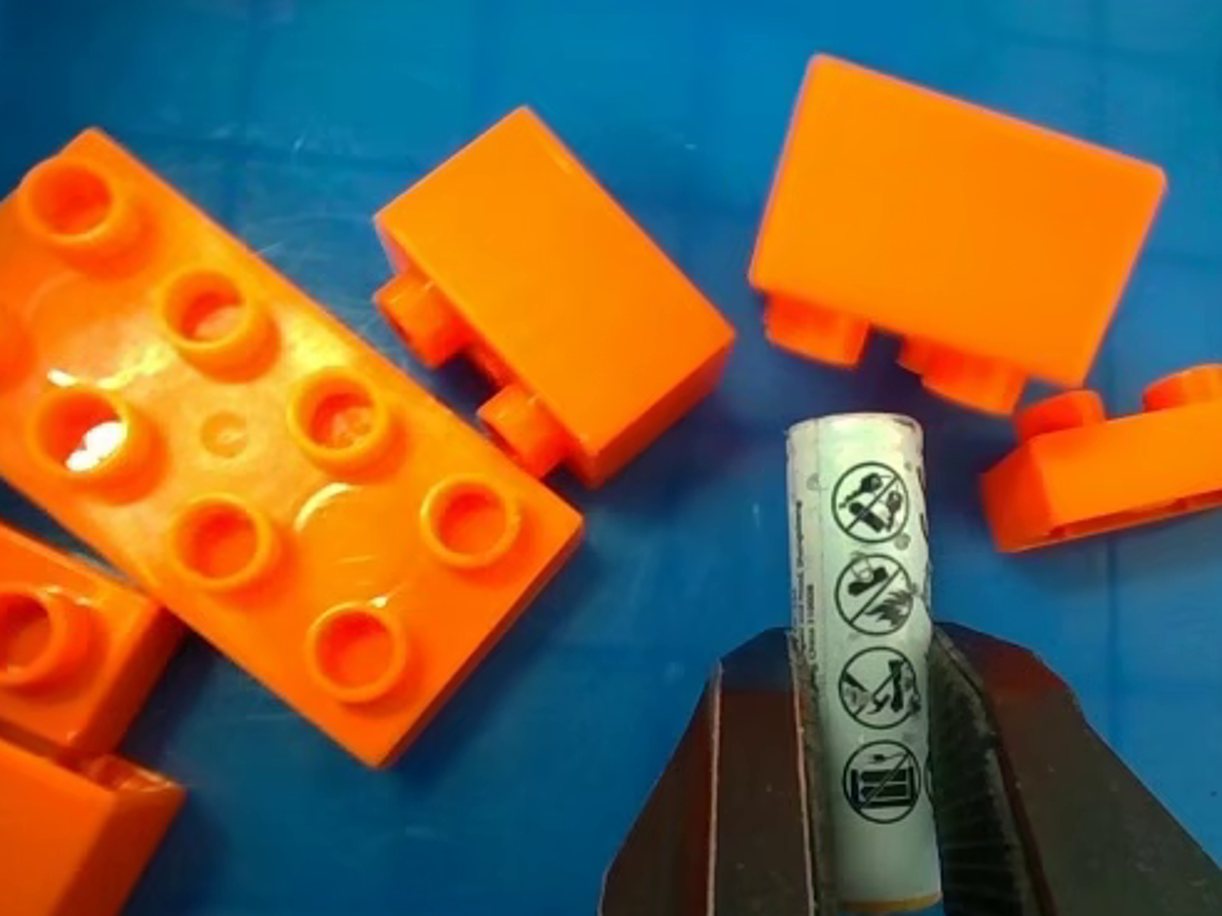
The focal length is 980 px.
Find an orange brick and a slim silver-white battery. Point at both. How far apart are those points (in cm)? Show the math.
Orange brick: at (123, 362), depth ≈ 9.1 cm
Slim silver-white battery: at (859, 518), depth ≈ 9.8 cm
Difference in the image plane ≈ 7.2 cm
Depth difference = 9.8 − 9.1 = 0.7 cm
Distance = √(difference in the image plane² + depth difference²) = √(7.2² + 0.7²) = 7.2 cm
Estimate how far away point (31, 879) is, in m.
0.080
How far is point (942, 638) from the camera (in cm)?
9.5
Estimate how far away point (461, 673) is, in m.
0.096
